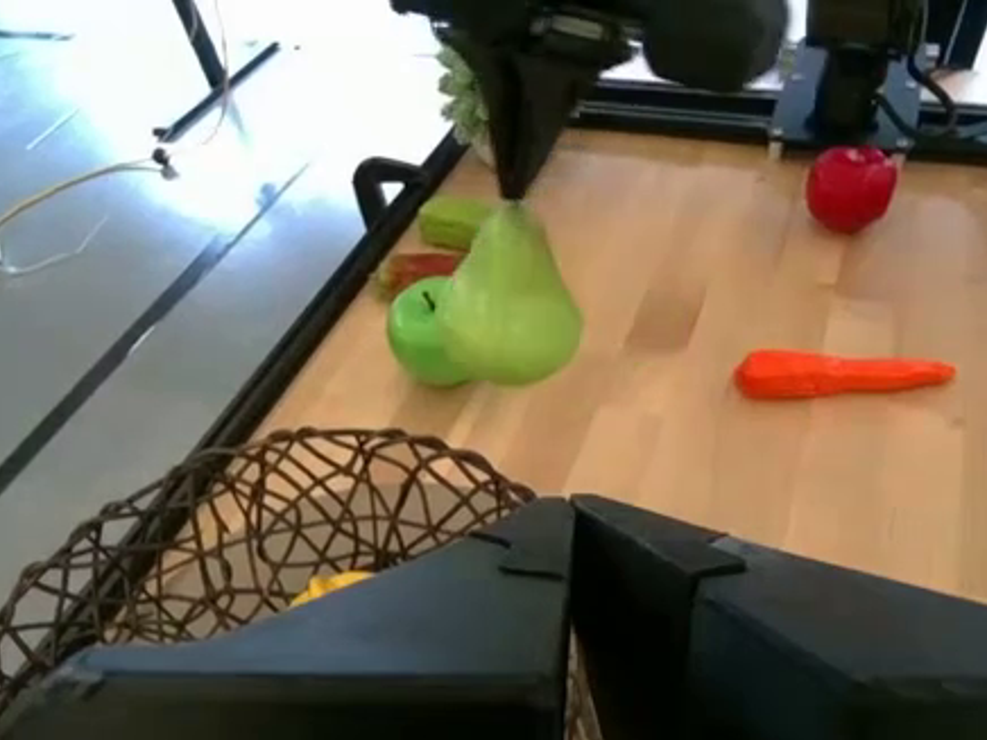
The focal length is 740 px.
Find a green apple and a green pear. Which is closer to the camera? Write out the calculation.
Green apple: pixel (415, 340), depth ≈ 55.2 cm
Green pear: pixel (512, 324), depth ≈ 37.2 cm
Compare the depths: 37.2 < 55.2
Closer: green pear
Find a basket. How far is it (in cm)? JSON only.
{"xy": [320, 501], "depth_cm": 48.7}
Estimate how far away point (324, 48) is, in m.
3.457
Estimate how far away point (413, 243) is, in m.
0.732
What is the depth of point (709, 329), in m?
0.600
